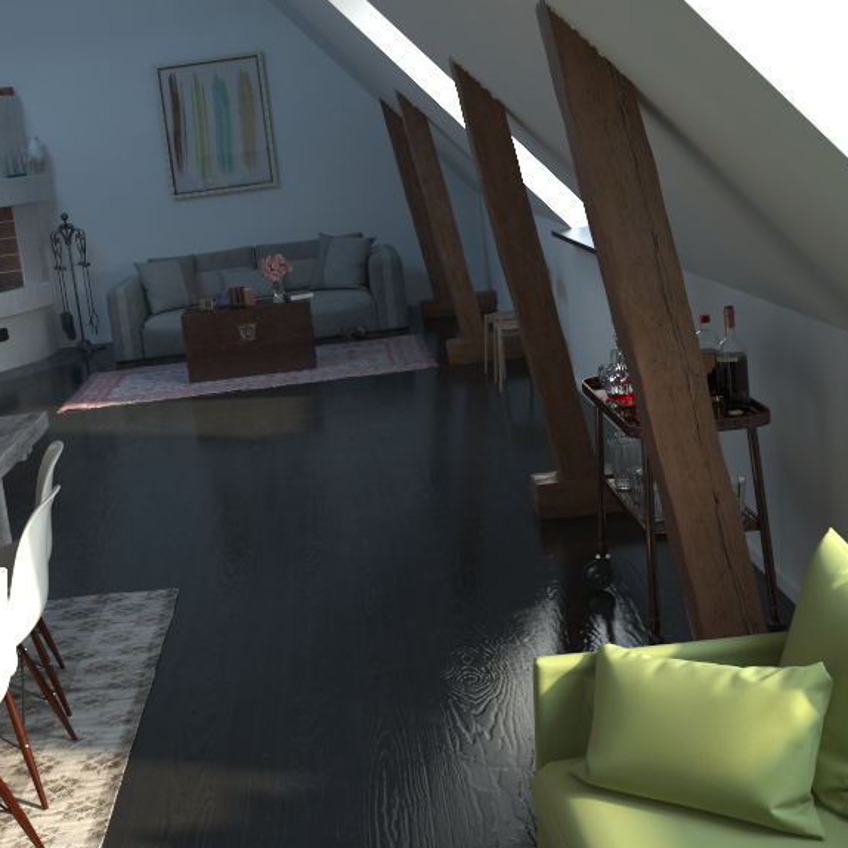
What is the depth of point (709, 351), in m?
3.875
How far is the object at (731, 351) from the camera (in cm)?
371.6
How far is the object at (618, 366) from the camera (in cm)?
396.8
